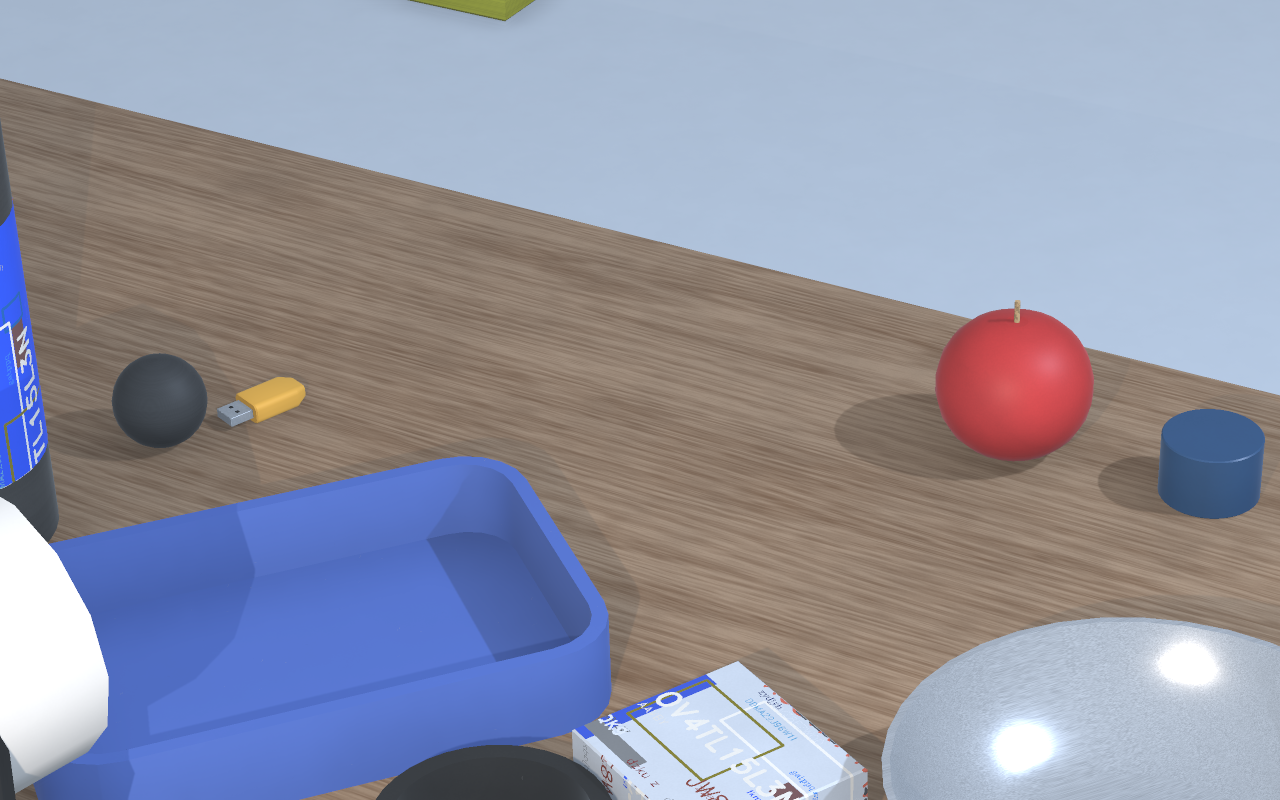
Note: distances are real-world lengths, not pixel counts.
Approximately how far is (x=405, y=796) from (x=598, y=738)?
0.075m

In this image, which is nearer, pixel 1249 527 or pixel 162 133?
pixel 1249 527

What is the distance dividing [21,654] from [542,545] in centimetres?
38.0

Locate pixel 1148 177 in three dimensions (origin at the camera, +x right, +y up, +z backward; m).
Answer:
(0.556, 0.243, -3.405)

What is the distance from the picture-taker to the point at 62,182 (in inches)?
64.84

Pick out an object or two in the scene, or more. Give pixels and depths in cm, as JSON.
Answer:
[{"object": "ball", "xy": [159, 400], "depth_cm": 138.9}, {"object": "tray", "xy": [333, 636], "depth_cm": 128.1}]

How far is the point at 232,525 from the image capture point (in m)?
1.303

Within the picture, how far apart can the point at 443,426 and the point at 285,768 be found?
27.6cm

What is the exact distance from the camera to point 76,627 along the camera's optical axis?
94.8cm

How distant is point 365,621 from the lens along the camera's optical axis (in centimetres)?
128.9

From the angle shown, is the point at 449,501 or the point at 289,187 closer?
the point at 449,501

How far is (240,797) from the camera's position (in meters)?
1.184

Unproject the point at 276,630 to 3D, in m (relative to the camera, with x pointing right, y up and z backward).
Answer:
(-0.150, -0.095, -1.285)

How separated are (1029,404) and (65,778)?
0.447 meters

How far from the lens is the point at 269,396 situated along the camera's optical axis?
1.433 meters

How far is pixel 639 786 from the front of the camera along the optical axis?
1144 millimetres

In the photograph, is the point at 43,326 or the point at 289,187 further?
the point at 289,187

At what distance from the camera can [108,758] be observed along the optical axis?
1.158 m
